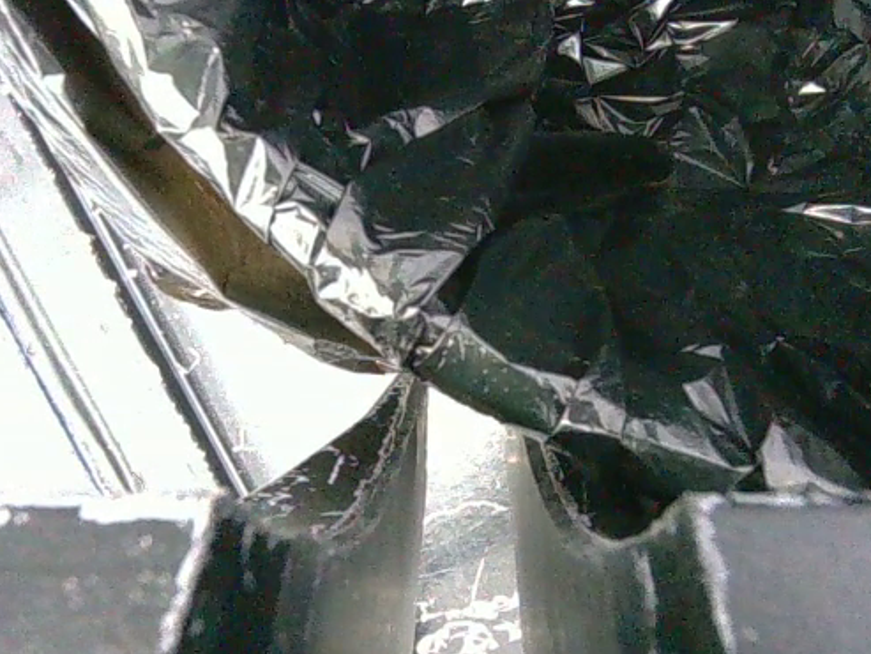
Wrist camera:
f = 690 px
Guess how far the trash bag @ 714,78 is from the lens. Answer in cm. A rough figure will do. 25 cm
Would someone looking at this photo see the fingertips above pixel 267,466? yes
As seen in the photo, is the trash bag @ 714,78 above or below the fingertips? above
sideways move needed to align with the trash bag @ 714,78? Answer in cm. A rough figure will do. 9 cm right
